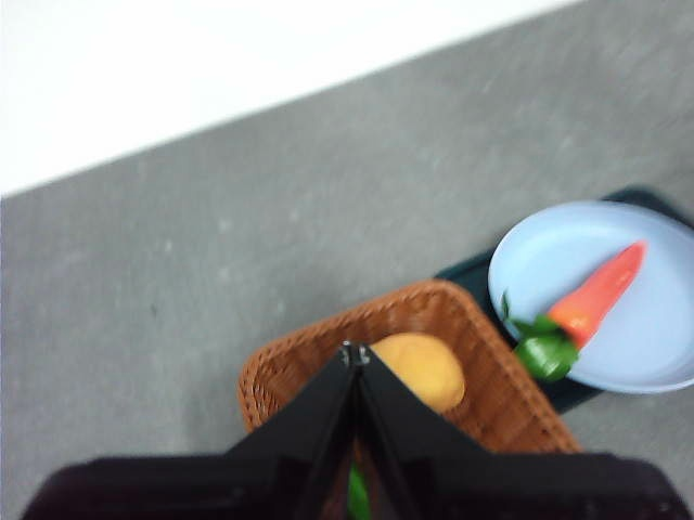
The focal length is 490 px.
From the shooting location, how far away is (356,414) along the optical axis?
0.115 m

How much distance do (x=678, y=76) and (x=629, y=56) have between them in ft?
0.237

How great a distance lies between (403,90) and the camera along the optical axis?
704 mm

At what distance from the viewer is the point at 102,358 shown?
0.472 metres

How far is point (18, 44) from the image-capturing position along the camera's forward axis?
53.5 cm

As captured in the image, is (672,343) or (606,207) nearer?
(672,343)

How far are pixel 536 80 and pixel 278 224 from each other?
41.7 centimetres

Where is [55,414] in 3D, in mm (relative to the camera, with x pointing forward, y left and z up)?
(439, 265, -137)

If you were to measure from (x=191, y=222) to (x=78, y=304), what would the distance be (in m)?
0.147

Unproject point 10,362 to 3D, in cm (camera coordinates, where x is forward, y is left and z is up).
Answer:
(48.0, 33.5, -9.9)

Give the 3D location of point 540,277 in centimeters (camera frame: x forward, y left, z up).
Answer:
(47.4, -17.8, -1.7)

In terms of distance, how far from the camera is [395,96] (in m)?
0.697

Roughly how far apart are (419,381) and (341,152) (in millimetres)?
368

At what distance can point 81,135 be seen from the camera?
631mm

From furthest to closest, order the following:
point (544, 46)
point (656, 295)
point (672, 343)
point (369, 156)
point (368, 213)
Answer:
1. point (544, 46)
2. point (369, 156)
3. point (368, 213)
4. point (656, 295)
5. point (672, 343)

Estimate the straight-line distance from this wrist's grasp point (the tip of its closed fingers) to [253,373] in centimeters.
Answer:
26.0

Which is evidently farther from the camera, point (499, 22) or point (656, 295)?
point (499, 22)

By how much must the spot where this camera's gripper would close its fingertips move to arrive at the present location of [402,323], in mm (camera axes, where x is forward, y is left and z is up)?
(285, -41, -27)

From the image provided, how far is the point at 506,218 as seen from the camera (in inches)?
20.94

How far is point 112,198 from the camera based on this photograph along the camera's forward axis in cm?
62.4

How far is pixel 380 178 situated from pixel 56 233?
1.292 feet

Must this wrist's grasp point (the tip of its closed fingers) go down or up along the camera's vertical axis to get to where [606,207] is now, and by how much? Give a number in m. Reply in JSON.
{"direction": "up", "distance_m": 0.080}

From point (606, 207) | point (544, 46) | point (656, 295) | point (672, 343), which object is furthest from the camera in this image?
point (544, 46)

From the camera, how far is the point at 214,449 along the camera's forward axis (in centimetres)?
40.4

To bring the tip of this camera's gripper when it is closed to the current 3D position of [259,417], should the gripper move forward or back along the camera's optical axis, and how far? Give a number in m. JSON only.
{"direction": "forward", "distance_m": 0.218}

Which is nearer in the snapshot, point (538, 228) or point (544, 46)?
point (538, 228)

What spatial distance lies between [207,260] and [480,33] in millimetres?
562
